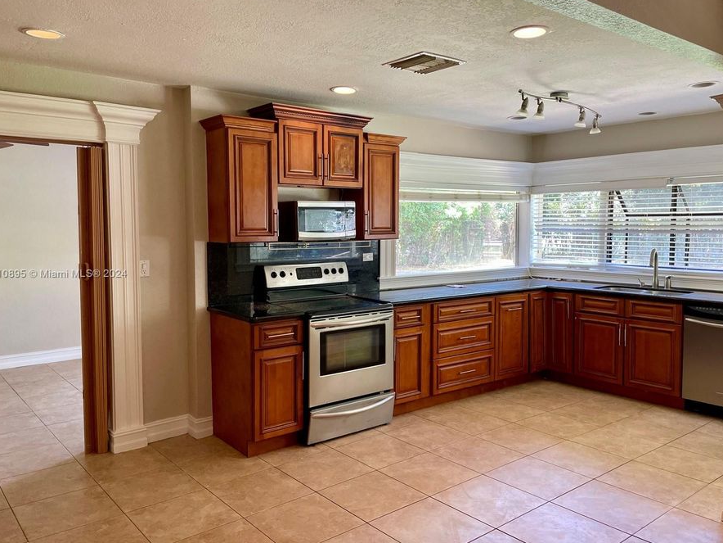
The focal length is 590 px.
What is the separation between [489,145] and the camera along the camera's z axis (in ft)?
18.7

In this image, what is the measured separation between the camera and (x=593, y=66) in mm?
3355

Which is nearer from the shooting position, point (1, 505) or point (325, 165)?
point (1, 505)

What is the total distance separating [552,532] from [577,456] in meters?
0.98

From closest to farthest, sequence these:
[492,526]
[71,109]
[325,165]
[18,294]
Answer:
[492,526] < [71,109] < [325,165] < [18,294]

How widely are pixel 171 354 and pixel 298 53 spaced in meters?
2.14

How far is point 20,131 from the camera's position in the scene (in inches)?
130

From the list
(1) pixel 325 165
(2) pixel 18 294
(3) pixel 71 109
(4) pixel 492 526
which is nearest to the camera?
(4) pixel 492 526

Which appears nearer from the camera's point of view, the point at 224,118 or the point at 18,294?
the point at 224,118

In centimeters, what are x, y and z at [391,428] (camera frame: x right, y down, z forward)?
(21, 110, 415)

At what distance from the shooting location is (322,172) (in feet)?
13.5

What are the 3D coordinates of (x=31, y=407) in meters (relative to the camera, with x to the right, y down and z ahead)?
(-2.59, 1.07, 4.66)

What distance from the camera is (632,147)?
5299mm

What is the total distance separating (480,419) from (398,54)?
8.57 feet

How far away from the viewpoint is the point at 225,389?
3873mm

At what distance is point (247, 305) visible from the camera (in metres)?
3.97

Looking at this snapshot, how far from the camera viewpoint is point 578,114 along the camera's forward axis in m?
4.82

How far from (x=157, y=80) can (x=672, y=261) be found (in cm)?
435

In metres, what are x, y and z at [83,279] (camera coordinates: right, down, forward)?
(-1.74, 0.05, 3.72)

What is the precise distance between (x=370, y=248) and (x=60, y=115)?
237cm

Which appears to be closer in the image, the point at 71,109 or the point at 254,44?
the point at 254,44

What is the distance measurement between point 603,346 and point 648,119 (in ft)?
6.53

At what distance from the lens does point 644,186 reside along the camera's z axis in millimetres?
5231
